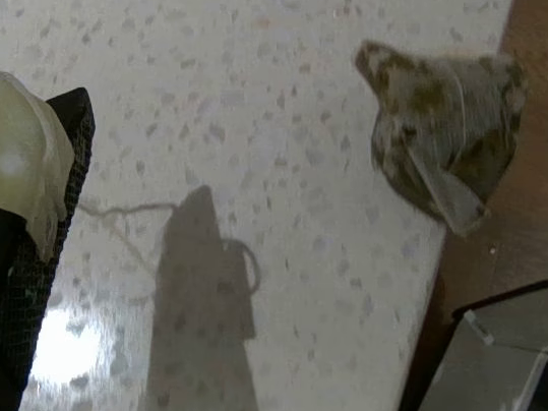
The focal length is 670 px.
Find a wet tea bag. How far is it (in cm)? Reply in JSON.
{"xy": [442, 127], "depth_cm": 13.1}
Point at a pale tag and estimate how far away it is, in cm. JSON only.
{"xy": [18, 153], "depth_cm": 9.3}
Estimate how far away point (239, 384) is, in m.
0.139
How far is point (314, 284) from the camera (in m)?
0.147
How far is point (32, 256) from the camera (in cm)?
9.3
